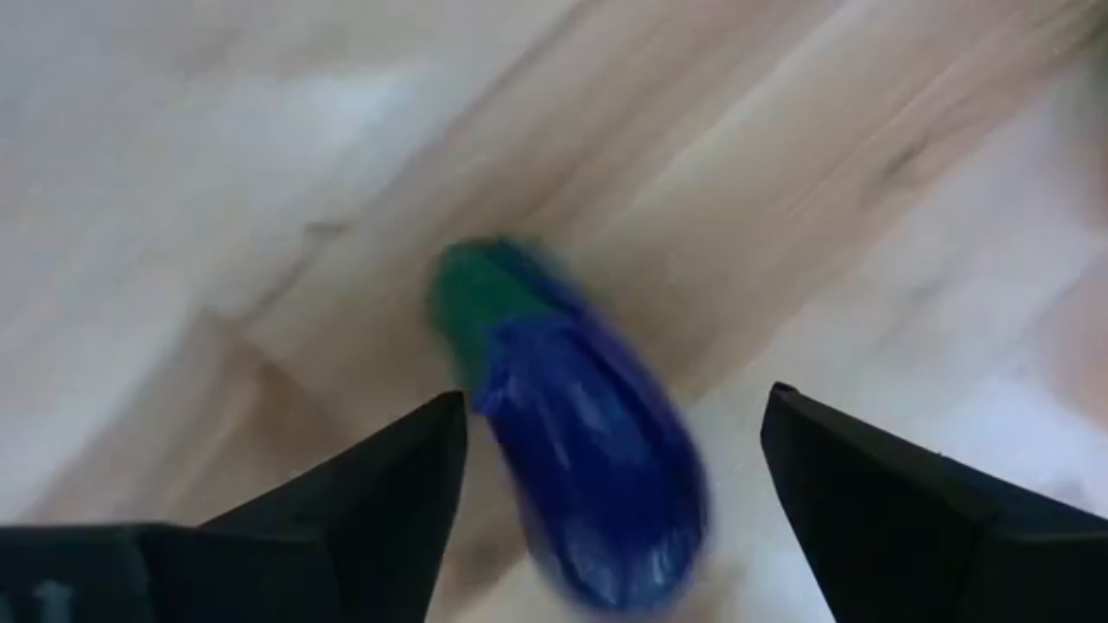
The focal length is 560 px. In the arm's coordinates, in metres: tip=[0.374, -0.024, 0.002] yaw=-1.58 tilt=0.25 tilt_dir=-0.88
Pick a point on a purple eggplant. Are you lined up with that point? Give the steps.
Purple eggplant: pixel (580, 440)
Spot straight below the gripper: (611, 415)
Gap right in the image ≈ -0.010 m
Gap up in the image ≈ 0.003 m
Image right, in the arm's axes = (cos(yaw), sin(yaw)) = (cos(-1.58), sin(-1.58)) = (-0.009, -1.000)
Image up, in the arm's axes = (-sin(yaw), cos(yaw)) = (1.000, -0.009)
Move = gap right × image right + gap up × image up = -0.010 × (-0.009, -1.000) + 0.003 × (1.000, -0.009) = (0.003, 0.010) m
Target = tip + move = (0.374, -0.024) + (0.003, 0.010) = (0.377, -0.014) m
Length of the move = √(0.003² + 0.010²) = 0.010 m
Lined up (within 0.02 m)? 0.010 < 0.02, so yes
